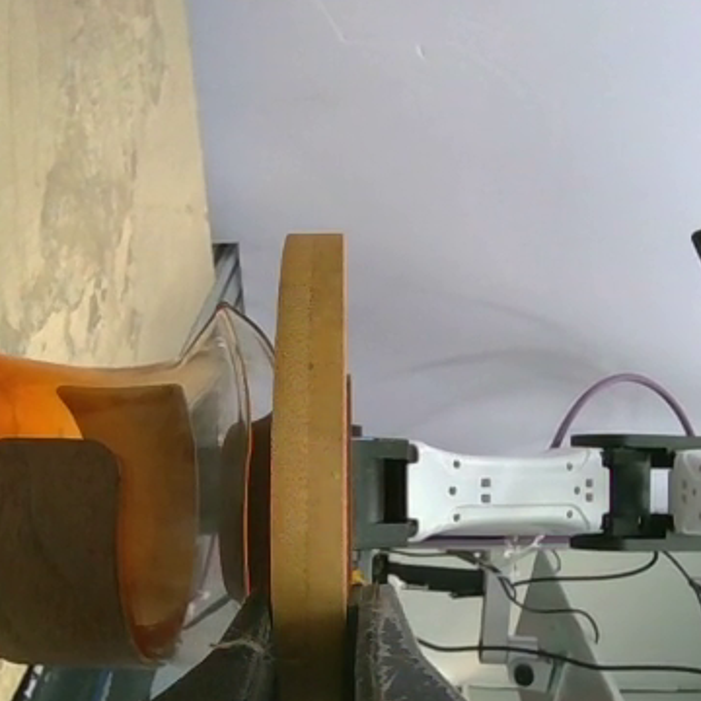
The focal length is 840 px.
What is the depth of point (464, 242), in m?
0.74
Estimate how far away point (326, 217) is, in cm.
73.5
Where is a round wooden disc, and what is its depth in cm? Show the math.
Location: (310, 365)
Opposite edges: (271, 515), (349, 515)
Size in pixels = 349 - 271 = 78 px
Real size ≈ 1.2 cm
Distance from the camera = focal length · real size / size in pixels = 840 · 1.2 / 78 = 12.9 cm
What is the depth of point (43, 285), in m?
0.37
